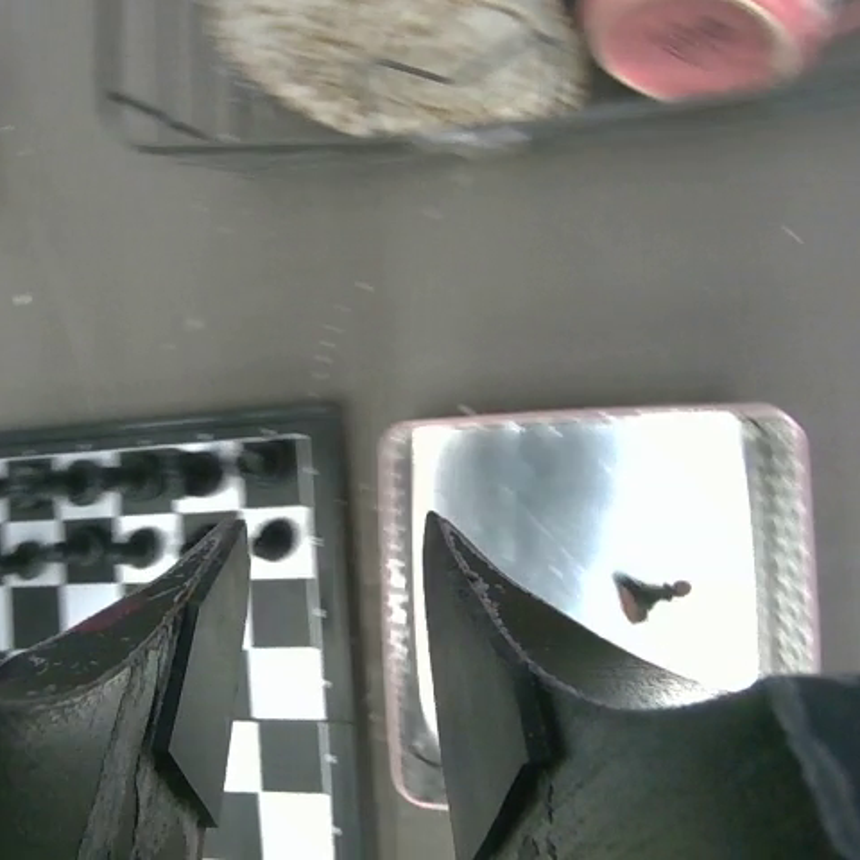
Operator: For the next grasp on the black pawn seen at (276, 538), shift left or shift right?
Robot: Left.
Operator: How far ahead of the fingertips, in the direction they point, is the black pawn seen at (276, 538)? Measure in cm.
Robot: 10.7 cm.
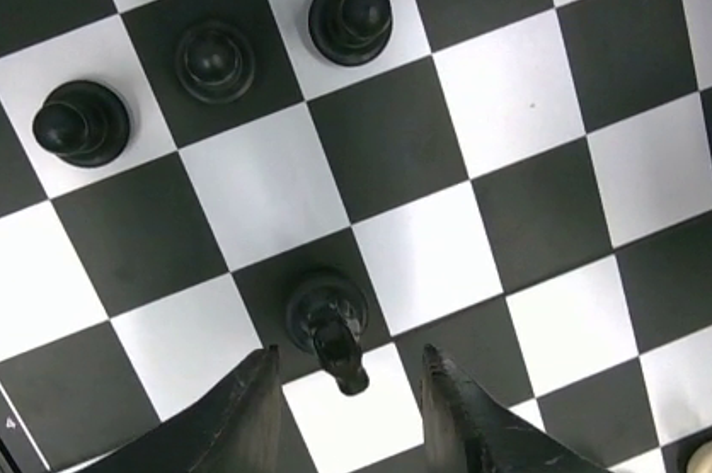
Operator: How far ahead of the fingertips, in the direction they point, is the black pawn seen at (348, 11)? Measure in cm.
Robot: 5.4 cm.
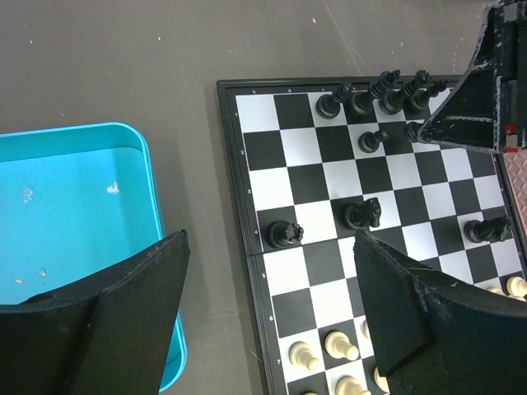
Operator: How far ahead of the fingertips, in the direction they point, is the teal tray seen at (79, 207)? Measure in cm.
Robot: 7.7 cm.
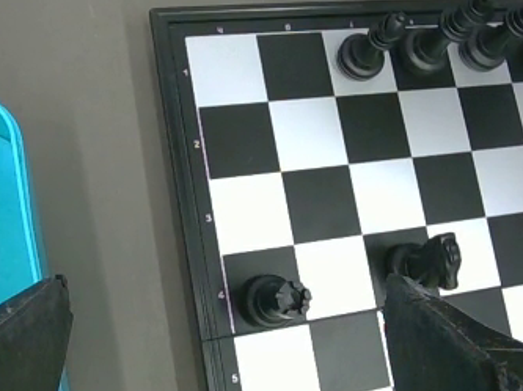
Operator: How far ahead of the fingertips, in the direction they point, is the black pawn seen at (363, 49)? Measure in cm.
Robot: 17.5 cm.
